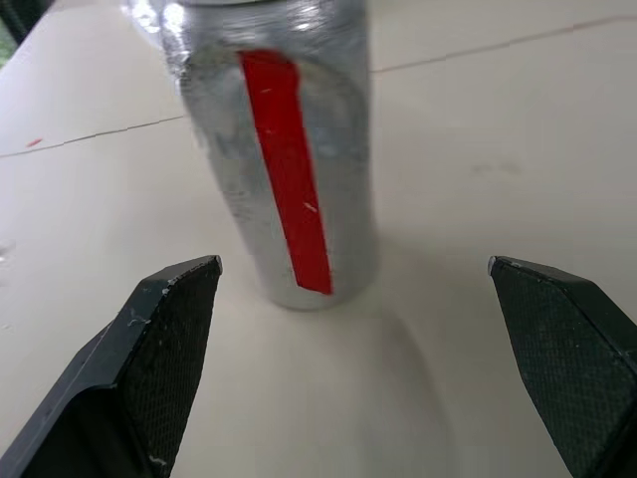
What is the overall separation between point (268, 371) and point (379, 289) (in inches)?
2.01

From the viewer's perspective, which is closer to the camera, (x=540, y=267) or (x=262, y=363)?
(x=540, y=267)

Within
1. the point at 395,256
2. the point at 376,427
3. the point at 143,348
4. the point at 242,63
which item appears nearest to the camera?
the point at 143,348

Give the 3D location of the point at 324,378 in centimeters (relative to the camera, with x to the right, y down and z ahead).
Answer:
(0.2, 4.6, 12.8)

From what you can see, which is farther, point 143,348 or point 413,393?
point 413,393

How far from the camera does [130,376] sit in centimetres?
5.9

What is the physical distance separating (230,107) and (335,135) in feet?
0.09

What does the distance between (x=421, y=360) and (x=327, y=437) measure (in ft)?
0.12

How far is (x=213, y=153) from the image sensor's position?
109mm

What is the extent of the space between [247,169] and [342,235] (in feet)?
0.13

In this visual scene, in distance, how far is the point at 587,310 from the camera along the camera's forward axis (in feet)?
0.22

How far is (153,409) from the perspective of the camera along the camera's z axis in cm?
6.3

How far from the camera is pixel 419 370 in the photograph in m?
0.12

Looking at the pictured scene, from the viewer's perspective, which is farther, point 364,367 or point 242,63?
point 364,367

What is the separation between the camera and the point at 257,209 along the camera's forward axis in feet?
0.39

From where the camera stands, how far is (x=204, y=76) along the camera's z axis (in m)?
0.09

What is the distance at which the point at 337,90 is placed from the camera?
0.10 meters

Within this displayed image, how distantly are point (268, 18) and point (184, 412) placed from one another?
0.277 ft

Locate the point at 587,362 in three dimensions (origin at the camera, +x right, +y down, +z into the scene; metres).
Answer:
(0.046, 0.021, 0.065)

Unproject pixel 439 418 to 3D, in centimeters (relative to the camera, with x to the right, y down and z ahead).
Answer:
(3.5, 5.2, 11.3)

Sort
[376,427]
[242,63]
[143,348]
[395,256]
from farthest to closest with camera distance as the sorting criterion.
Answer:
[395,256] → [376,427] → [242,63] → [143,348]

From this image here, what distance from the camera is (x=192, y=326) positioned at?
0.08 meters
